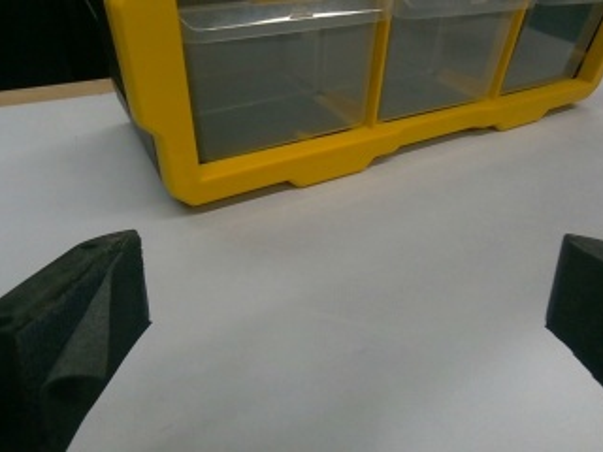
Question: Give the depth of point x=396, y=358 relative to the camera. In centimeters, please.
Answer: Roughly 16.4 cm from the viewpoint.

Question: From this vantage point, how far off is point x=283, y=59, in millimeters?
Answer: Roughly 217 mm.

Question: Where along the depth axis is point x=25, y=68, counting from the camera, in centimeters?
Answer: Depth: 141.9 cm.

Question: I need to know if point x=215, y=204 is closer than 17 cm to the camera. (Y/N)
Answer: N

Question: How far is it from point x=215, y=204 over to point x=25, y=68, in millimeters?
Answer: Close to 1576 mm.

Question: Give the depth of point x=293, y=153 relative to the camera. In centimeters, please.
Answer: Estimated at 24.4 cm.

